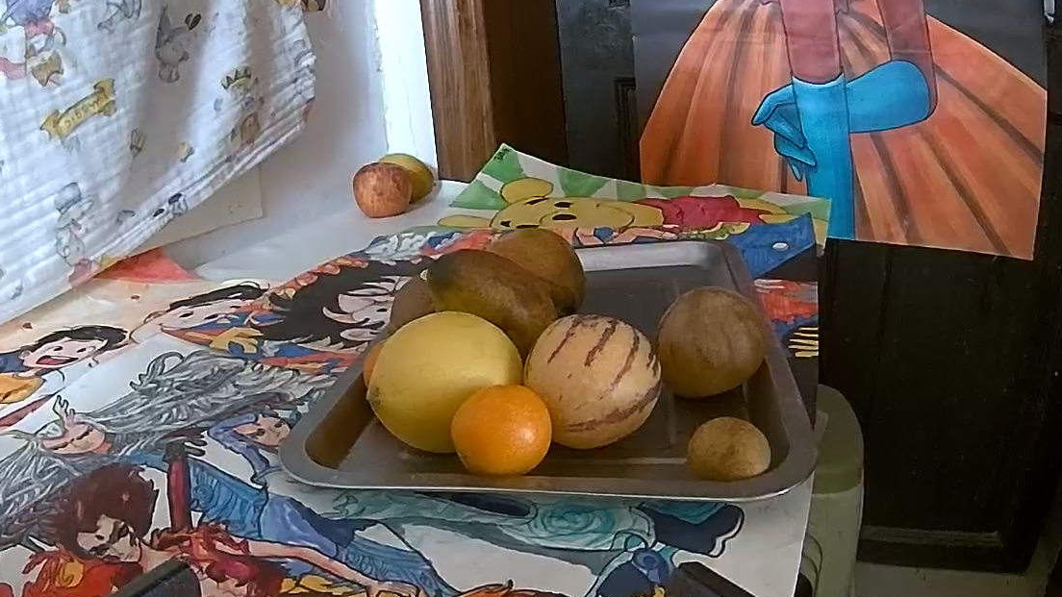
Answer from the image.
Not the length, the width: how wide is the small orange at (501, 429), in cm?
3 cm
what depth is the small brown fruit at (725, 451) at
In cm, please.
22 cm
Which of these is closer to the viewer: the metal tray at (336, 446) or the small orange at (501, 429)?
The small orange
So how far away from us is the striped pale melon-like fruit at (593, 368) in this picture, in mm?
251 mm
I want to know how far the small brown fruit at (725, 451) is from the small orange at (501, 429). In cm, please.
8 cm
